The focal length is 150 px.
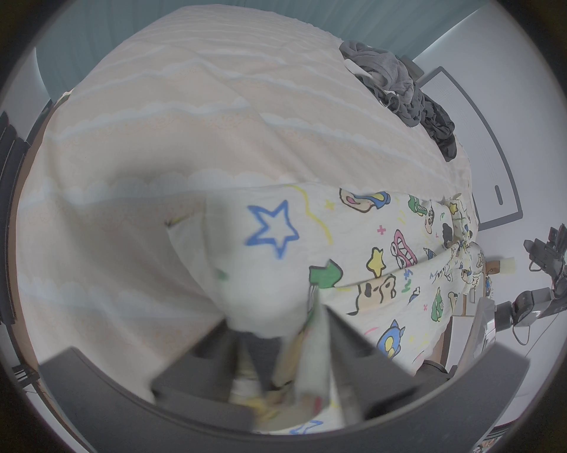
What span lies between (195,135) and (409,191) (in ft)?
0.86

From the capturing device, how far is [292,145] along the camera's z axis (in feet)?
0.39

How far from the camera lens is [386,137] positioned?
199mm

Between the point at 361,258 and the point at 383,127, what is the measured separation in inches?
9.47

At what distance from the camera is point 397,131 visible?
23.4cm

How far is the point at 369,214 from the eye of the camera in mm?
125

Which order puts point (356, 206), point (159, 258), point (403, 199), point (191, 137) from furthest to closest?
point (403, 199)
point (356, 206)
point (191, 137)
point (159, 258)

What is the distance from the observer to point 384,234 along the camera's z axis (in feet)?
0.43

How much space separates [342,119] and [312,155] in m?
0.10

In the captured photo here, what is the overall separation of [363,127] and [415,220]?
5.62 inches

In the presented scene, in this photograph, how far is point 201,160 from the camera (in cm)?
9.1

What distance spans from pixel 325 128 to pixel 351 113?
8.7 centimetres

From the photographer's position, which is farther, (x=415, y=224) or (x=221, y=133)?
(x=415, y=224)

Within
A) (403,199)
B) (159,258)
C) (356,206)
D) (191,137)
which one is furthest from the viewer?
(403,199)

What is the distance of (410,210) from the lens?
15.1 centimetres

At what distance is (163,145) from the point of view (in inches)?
3.29

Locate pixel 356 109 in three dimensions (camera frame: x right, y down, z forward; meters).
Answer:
(0.113, -0.182, 0.187)

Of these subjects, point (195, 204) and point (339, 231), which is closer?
point (195, 204)

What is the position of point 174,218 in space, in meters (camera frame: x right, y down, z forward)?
(-0.064, -0.005, 0.078)

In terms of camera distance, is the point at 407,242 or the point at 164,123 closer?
the point at 164,123

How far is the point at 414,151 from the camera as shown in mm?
245

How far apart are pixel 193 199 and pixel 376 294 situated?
0.15 metres

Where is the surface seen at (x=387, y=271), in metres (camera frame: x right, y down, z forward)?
(0.100, 0.043, 0.126)
